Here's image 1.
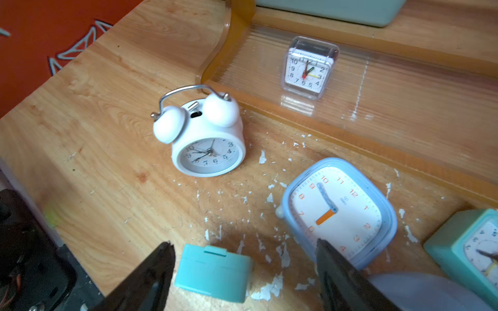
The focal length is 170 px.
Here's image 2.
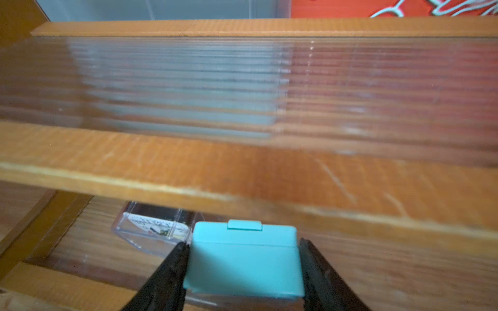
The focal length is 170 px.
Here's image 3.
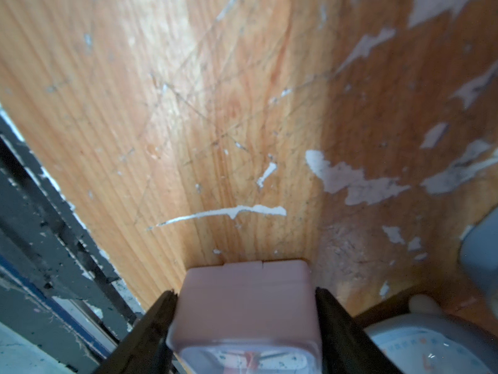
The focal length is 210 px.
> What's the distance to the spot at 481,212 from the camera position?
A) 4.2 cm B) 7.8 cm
B)
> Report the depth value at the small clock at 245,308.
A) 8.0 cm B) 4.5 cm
A)
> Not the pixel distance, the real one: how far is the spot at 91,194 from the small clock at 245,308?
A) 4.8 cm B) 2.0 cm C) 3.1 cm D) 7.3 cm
D)
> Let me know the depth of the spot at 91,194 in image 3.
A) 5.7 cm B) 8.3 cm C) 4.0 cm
B)
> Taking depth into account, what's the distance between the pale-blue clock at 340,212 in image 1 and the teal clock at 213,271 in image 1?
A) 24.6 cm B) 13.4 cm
B)
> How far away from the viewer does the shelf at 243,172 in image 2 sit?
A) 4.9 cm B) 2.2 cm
A)
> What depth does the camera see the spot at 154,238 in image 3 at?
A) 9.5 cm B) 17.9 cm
A)
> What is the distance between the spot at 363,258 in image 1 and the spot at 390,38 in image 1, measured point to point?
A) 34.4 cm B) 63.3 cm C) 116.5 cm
A)
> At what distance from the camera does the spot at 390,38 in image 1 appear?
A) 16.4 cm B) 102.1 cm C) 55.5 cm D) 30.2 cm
D)
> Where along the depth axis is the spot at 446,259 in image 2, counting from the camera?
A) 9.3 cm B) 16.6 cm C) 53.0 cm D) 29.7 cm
B)
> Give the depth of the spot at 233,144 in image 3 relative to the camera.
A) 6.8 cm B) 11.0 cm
A)
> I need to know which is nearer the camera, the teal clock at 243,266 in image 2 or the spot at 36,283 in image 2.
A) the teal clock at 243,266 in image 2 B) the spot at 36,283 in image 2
A)
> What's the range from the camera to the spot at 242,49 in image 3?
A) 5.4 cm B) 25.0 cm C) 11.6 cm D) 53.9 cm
A)
